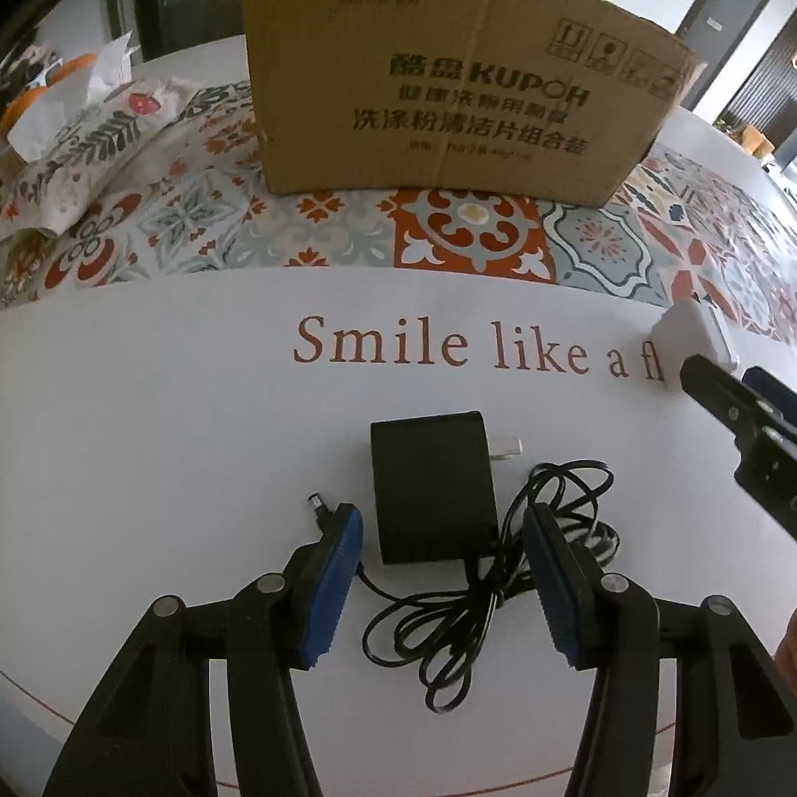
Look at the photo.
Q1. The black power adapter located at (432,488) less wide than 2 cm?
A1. No.

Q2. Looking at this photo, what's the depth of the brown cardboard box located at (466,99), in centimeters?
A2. 13.9 cm from the camera.

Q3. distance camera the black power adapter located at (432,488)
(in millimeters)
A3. Depth: 128 mm.

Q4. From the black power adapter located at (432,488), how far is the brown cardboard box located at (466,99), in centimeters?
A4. The distance is about 18.5 cm.

